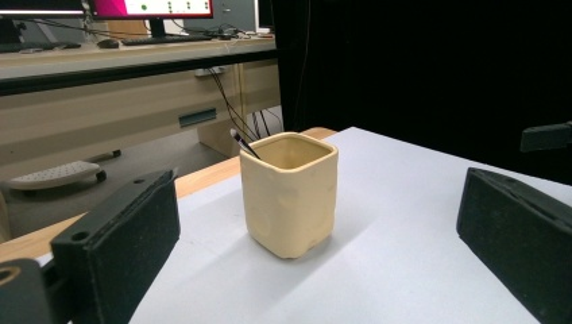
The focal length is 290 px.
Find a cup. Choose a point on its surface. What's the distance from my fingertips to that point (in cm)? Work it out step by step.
Where the fingertips would meet: pixel (311, 181), depth ≈ 11.4 cm
Cup: pixel (289, 178), depth ≈ 25.7 cm
Ahead = object depth - fingertip depth = 25.7 - 11.4 = 14.3 cm
Right of the fingertips ≈ -0.7 cm
Down from the fingertips ≈ 0.7 cm
Total distance = √(ahead² + right² + down²) = √(14.3² + (-0.7)² + 0.7²) = 14.3 cm
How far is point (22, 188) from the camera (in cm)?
154.6
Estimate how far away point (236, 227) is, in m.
0.36
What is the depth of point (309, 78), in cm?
143.3
